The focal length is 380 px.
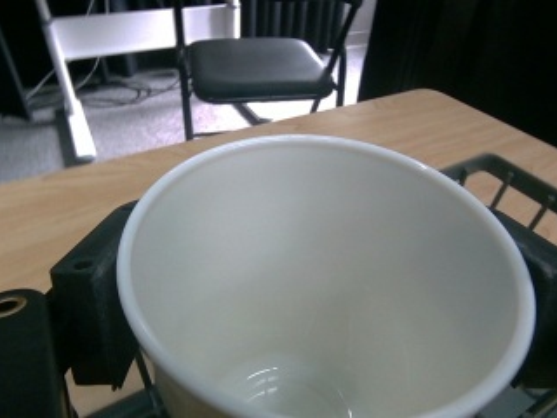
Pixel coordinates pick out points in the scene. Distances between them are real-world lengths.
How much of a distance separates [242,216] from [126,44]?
5.343 ft

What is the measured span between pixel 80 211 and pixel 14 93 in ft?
4.021

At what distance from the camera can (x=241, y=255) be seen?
0.098 metres

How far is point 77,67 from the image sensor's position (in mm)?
1698

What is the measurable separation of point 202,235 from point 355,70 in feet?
6.943

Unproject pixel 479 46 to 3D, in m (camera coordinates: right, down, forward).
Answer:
(0.646, -0.524, 1.223)

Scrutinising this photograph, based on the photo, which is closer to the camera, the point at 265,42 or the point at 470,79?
the point at 265,42

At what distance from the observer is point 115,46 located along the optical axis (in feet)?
4.745

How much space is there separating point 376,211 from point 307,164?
0.020 meters

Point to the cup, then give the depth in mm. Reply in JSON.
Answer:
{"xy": [326, 277], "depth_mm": 105}

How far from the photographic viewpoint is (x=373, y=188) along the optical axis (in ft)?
0.293

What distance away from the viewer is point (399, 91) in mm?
1293

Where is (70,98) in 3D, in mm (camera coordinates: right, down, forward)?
(-813, -432, 1438)

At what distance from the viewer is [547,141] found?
1.116 metres

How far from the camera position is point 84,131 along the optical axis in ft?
4.577

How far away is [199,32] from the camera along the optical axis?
5.161ft

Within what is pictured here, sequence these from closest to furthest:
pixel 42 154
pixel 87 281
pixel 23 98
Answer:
pixel 87 281, pixel 23 98, pixel 42 154
